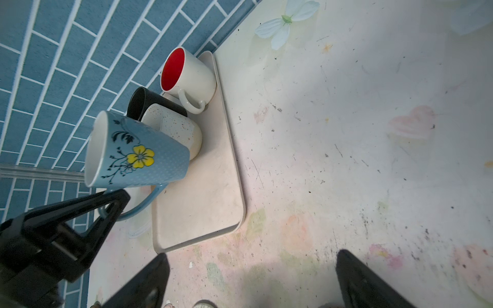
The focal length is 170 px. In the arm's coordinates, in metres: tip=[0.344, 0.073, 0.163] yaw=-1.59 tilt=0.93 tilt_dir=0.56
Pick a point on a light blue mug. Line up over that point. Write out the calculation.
Light blue mug: at (149, 157)
Spot straight below the gripper: (322, 234)
Offset right in the picture ≈ -0.155 m
Offset up in the picture ≈ 0.084 m
Picture right, in the arm's axes = (cos(yaw), sin(yaw)) = (cos(-1.59), sin(-1.59)) = (-0.019, -1.000)
Picture up, in the arm's axes = (-sin(yaw), cos(yaw)) = (1.000, -0.019)
Move = offset right * picture right + offset up * picture up = -0.155 * (-0.019, -1.000) + 0.084 * (1.000, -0.019) = (0.087, 0.153) m
Target = tip + move = (0.344, 0.073) + (0.087, 0.153) = (0.431, 0.226) m
Distance to move = sqrt(0.087^2 + 0.153^2) = 0.176 m
Lined up before moving (within 0.02 m)? 0.176 >= 0.02, so no
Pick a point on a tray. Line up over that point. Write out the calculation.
Tray: at (213, 213)
Spot straight below the gripper: (322, 234)
Offset right in the picture ≈ -0.184 m
Offset up in the picture ≈ 0.022 m
Picture right, in the arm's axes = (cos(yaw), sin(yaw)) = (cos(-1.59), sin(-1.59)) = (-0.019, -1.000)
Picture up, in the arm's axes = (-sin(yaw), cos(yaw)) = (1.000, -0.019)
Move = offset right * picture right + offset up * picture up = -0.184 * (-0.019, -1.000) + 0.022 * (1.000, -0.019) = (0.025, 0.184) m
Target = tip + move = (0.344, 0.073) + (0.025, 0.184) = (0.369, 0.257) m
Distance to move = sqrt(0.025^2 + 0.184^2) = 0.186 m
Lined up before moving (within 0.02 m)? 0.186 >= 0.02, so no
